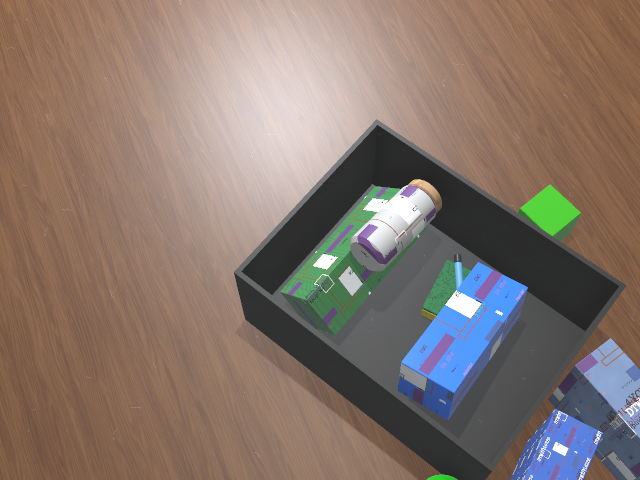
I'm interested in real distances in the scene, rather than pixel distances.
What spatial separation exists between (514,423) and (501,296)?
0.599 feet

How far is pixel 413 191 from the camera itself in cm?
121.9

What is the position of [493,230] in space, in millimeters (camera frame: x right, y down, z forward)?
(242, -13, 1239)

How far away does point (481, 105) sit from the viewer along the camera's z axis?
1452 mm

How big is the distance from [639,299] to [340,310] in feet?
1.460

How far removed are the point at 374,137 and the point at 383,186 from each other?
5.01 inches

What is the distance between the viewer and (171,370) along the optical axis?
1.263 meters

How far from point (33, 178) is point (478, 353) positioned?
74.8 cm

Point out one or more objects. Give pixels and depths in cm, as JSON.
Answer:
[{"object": "box", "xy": [461, 340], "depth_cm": 113.7}]

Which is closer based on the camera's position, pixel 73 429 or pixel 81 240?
pixel 73 429

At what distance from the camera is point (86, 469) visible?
1203 mm

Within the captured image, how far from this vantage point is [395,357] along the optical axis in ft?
4.148

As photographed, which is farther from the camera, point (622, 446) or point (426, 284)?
point (426, 284)

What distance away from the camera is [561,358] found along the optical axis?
49.64 inches

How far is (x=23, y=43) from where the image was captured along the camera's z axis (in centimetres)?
151.8

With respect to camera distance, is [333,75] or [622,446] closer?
[622,446]

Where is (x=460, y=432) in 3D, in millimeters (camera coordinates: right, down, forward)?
(192, 263, 1217)

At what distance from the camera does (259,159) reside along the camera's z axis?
141.2 centimetres
